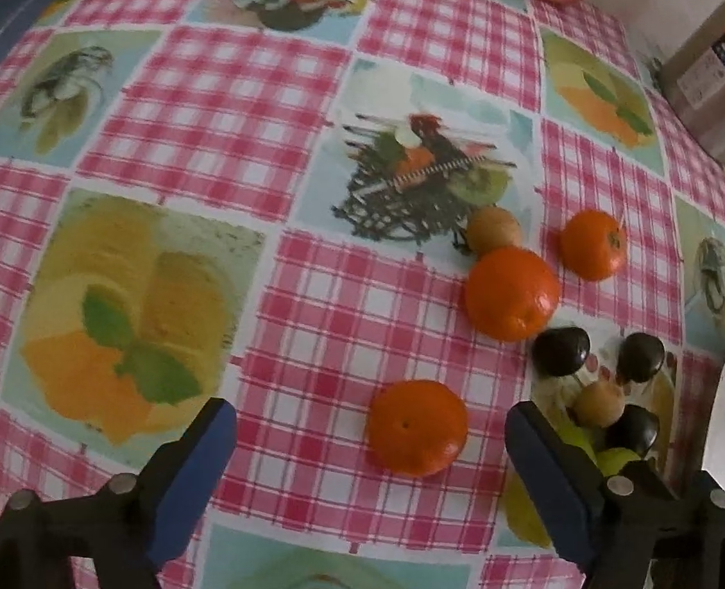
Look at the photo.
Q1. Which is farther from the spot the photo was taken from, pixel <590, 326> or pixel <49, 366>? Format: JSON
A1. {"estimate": "pixel <590, 326>"}

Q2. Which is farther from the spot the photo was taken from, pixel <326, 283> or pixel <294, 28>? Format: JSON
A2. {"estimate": "pixel <294, 28>"}

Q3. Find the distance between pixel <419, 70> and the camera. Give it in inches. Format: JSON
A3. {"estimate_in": 8.1}

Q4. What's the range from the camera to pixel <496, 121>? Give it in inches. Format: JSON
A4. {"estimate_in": 8.1}

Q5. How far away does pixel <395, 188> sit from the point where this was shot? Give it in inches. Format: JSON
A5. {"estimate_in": 7.2}

